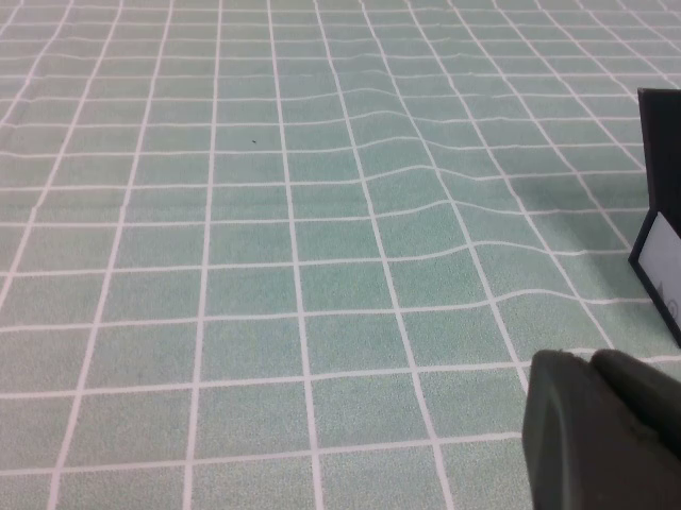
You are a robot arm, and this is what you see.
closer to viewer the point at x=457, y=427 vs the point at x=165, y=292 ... the point at x=457, y=427
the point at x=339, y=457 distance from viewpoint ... 28.4 cm
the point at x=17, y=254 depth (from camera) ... 38.0 cm
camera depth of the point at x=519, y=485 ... 27.7 cm
